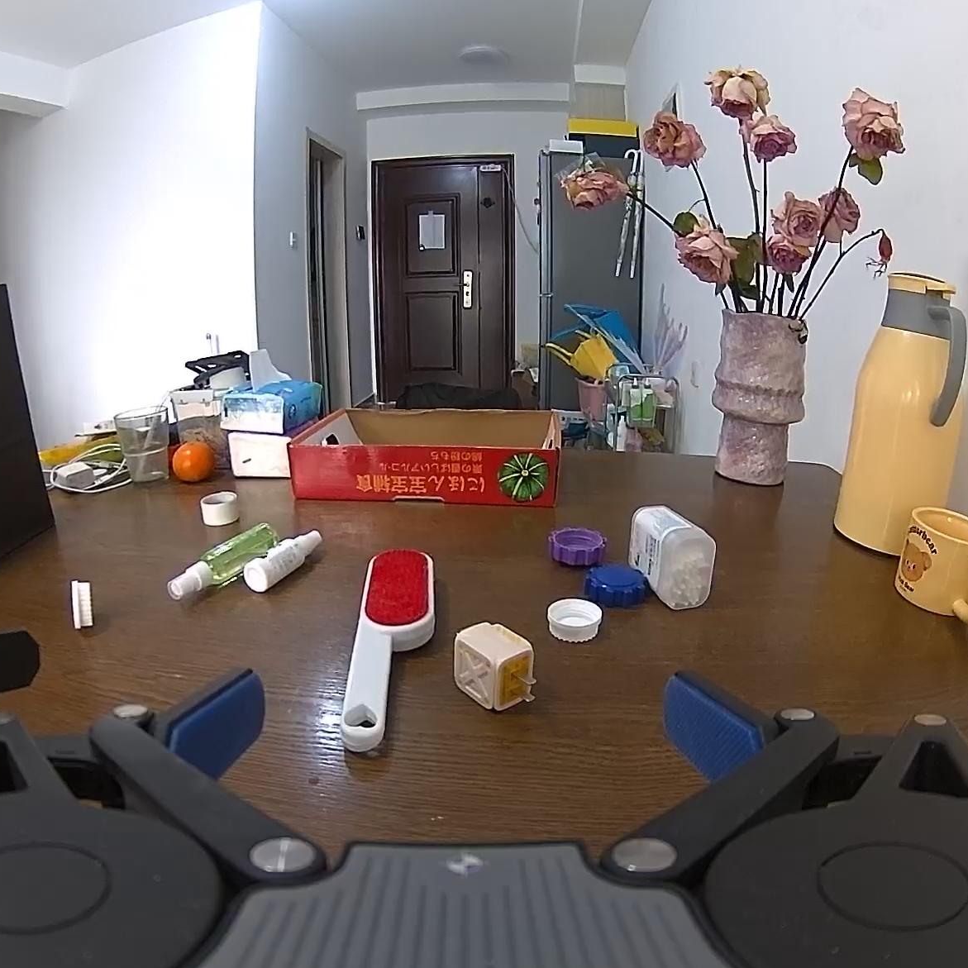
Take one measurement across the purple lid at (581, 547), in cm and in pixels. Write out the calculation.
Physical span ≈ 5.2 cm
Opposite edges: (549, 547), (605, 547)
Apparent span = 605 - 549 = 56 px
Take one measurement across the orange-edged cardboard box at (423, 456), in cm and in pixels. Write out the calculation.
Physical span ≈ 32.1 cm
Opposite edges: (288, 454), (558, 459)
Apparent span = √((558 - 288)² + (459 - 454)²) = 270 px
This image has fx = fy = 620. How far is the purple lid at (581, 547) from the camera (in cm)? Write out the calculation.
Distance from the camera = focal length × physical span / apparent span = 620 × 5.2 / 56 = 57.6 cm
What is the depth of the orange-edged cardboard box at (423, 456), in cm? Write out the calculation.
Distance from the camera = focal length × physical span / apparent span = 620 × 32.1 / 270 = 73.7 cm
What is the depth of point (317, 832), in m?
0.281
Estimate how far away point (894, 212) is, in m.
0.705
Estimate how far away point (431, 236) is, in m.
4.633
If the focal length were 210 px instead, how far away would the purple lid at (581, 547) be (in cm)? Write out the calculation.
Distance from the camera = focal length × physical span / apparent span = 210 × 5.2 / 56 = 19.5 cm
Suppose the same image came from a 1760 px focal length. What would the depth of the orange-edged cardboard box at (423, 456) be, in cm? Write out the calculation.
Distance from the camera = focal length × physical span / apparent span = 1760 × 32.1 / 270 = 209.2 cm
